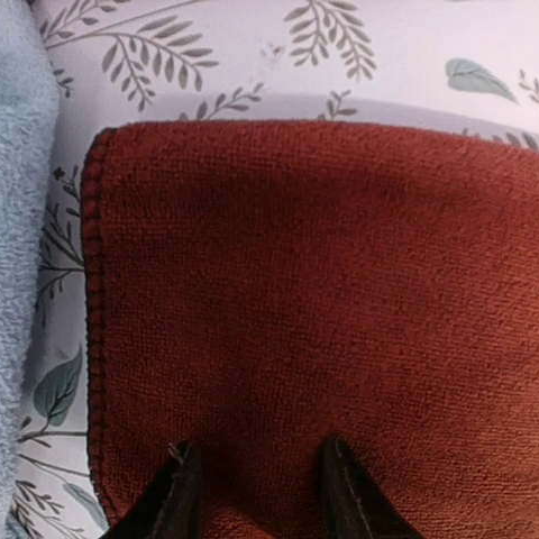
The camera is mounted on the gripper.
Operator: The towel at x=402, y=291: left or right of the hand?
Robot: Right for the towel at x=402, y=291.
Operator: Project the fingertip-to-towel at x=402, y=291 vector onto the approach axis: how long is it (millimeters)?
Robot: 12 millimetres ahead.
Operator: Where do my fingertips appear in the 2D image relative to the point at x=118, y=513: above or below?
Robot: In the 2D image, the fingertips are above the point at x=118, y=513.
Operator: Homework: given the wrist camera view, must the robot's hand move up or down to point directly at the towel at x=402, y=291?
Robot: It's up.
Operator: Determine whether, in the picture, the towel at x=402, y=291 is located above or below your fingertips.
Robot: The towel at x=402, y=291 appears above the fingertips in the picture.
